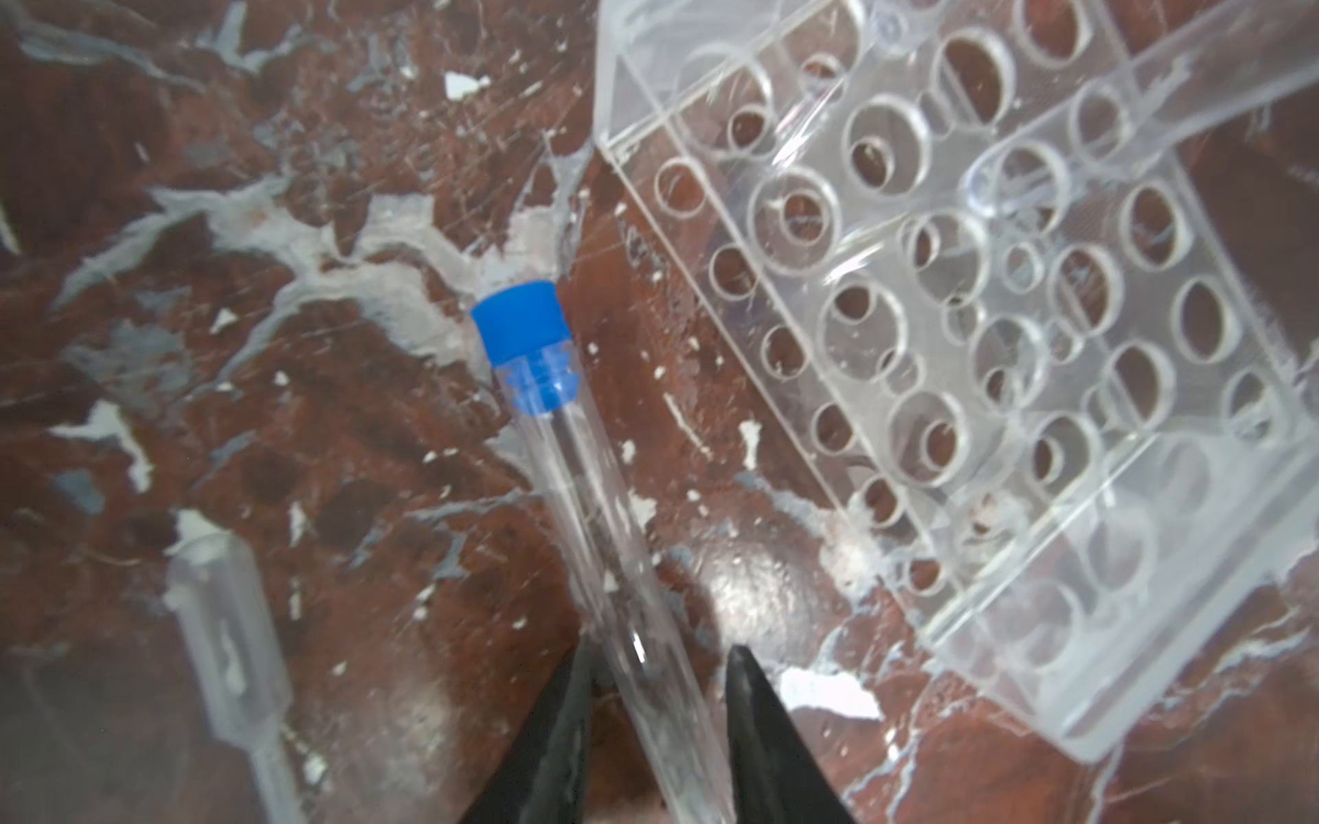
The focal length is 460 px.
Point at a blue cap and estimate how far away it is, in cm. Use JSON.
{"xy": [523, 325], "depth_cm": 8.5}
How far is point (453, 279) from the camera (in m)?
0.092
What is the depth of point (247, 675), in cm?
8.7
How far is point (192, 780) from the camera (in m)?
0.086
